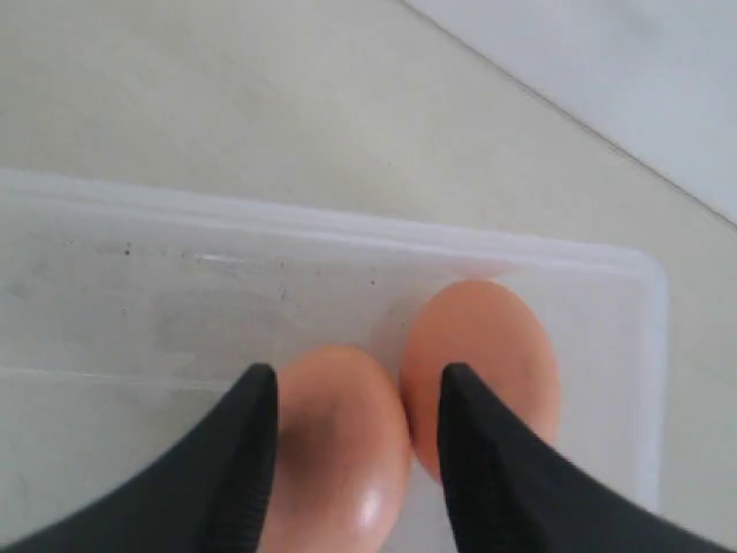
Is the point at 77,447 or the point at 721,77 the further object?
the point at 721,77

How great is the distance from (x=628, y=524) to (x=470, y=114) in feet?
0.519

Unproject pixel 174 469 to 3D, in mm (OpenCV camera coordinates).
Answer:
(-26, 29, 77)

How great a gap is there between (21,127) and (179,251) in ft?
0.192

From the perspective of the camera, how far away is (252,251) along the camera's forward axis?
0.179 m

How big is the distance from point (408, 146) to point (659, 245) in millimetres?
100

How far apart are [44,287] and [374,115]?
0.115m

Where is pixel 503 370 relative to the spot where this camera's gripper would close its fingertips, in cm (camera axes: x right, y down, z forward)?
(3.4, -0.3, 2.1)

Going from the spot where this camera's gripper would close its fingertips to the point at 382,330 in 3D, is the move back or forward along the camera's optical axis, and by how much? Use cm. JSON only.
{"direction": "forward", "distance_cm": 6.4}

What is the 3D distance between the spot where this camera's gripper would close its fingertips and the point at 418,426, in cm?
2.8

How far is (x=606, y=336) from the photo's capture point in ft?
0.660

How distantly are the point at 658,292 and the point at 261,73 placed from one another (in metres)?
0.160

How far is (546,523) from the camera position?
66 millimetres

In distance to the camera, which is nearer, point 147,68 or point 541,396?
point 541,396

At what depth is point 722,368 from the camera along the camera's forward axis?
0.685ft

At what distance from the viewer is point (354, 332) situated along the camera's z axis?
0.182 meters

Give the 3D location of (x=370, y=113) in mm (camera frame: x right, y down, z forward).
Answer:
(1, -47, 194)

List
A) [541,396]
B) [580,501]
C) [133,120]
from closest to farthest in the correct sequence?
[580,501]
[541,396]
[133,120]

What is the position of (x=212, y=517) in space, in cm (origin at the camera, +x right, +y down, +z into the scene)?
(-1.8, 3.1, 6.6)

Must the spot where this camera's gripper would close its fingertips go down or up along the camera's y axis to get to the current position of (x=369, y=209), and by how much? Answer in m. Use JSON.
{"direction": "up", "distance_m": 0.046}

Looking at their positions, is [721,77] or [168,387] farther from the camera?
[721,77]

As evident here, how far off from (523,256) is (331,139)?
0.078m

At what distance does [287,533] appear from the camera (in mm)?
113

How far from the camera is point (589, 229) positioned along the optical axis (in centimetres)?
20.5

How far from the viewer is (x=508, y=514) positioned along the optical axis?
0.076 m

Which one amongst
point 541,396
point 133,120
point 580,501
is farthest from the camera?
point 133,120

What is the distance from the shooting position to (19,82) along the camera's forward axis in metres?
0.172
